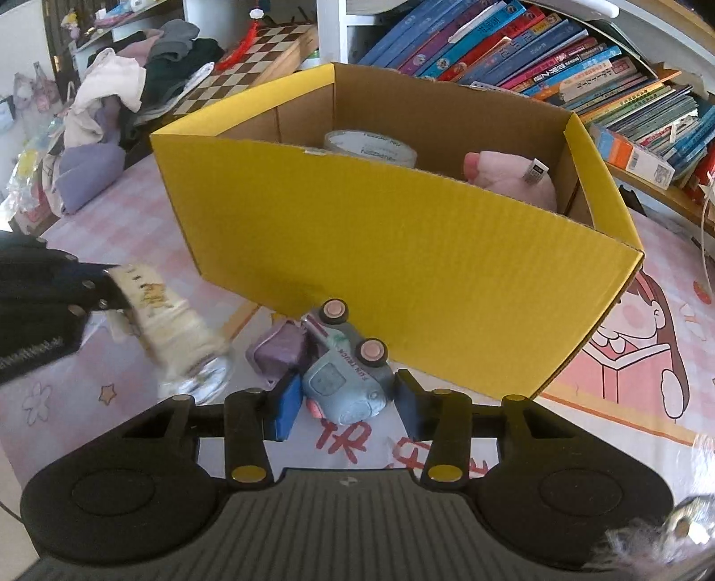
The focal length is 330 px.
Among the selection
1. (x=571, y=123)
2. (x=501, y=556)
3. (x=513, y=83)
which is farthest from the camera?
(x=513, y=83)

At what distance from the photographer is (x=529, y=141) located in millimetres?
236

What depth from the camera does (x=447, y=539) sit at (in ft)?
0.122

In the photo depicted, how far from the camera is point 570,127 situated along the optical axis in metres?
0.196

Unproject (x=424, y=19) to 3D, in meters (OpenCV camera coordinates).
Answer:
(0.123, -0.431, 0.373)

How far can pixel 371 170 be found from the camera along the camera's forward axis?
109 millimetres

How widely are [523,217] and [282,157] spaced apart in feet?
0.298

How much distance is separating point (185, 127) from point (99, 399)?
18.1cm

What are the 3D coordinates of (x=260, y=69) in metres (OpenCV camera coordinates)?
(-0.125, -0.336, 0.398)

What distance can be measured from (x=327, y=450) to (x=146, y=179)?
1.312 feet

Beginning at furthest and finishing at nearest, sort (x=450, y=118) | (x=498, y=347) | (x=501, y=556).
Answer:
(x=450, y=118), (x=498, y=347), (x=501, y=556)

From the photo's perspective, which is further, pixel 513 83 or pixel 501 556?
pixel 513 83

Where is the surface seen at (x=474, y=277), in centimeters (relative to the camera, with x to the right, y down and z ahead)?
(4.9, -0.8, 12.0)

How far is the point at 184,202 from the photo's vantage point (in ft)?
0.578

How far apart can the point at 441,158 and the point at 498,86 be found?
25.3 cm

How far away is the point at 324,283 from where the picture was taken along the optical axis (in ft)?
0.546

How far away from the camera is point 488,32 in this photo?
1.117 ft

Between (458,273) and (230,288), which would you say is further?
(230,288)

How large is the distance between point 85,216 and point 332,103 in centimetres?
33.2

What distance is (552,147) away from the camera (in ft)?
0.746

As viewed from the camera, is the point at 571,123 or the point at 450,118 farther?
the point at 450,118

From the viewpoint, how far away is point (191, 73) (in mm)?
465

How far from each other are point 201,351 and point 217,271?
0.092 metres
